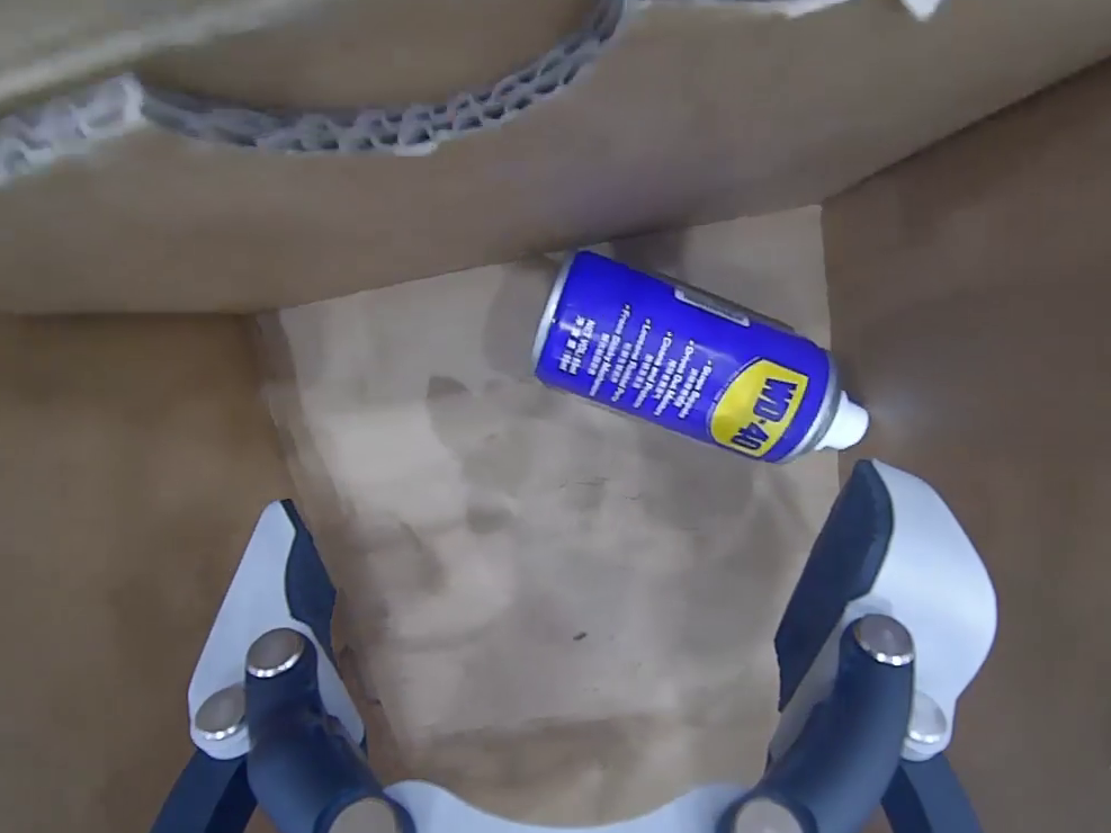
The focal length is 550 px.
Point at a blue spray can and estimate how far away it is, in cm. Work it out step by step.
Location: (689, 358)
Edges: (678, 433), (728, 302)
Size in the image = √((728 − 678)² + (433 − 302)²) = 140 px
True size ≈ 4.5 cm
Distance from the camera = focal length × true size ÷ size in the image = 550 × 4.5 ÷ 140 = 17.7 cm
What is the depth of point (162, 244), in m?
0.106
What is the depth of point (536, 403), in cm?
21.7
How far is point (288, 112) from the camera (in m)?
0.077
